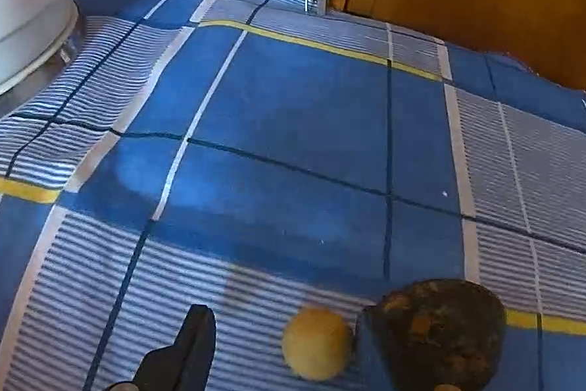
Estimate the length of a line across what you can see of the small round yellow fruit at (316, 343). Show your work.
True size ~ 2.4 cm
Opposite edges: (313, 381), (321, 305)
Apparent size = sqrt((321 - 313)**2 + (381 - 305)**2) = 76 px
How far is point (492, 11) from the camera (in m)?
0.267
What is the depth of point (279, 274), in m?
0.146
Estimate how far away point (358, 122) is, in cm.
20.0
